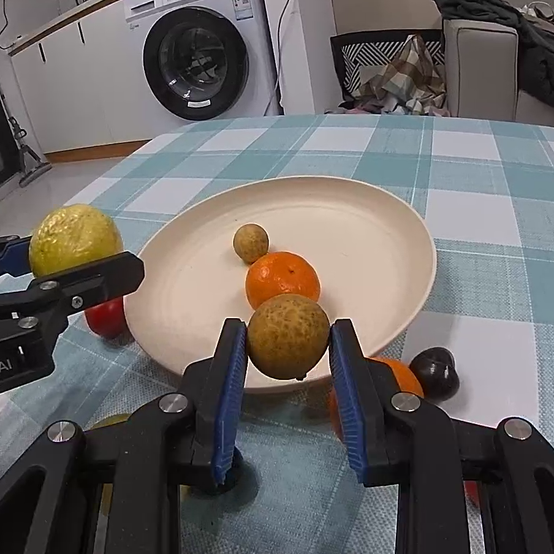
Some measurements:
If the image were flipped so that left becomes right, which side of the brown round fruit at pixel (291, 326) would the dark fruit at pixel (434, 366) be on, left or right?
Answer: left
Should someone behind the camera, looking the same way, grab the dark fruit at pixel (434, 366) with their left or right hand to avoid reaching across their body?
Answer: right
